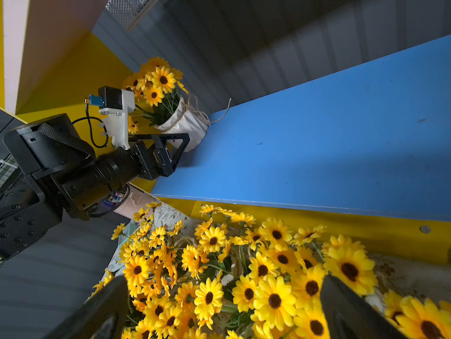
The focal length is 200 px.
Q1. How much more must the gripper move forward for its fingers to be level with the sunflower @ 349,264?
a. 18.9 centimeters b. 5.4 centimeters c. 2.9 centimeters d. 10.1 centimeters
A1. b.

Q2. Must the jaws be moved left so they line up with the sunflower @ 349,264?
a. Yes b. No
A2. b.

Q3. Is the gripper to the left of the blue board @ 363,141 in the image?
a. No b. Yes
A3. b.

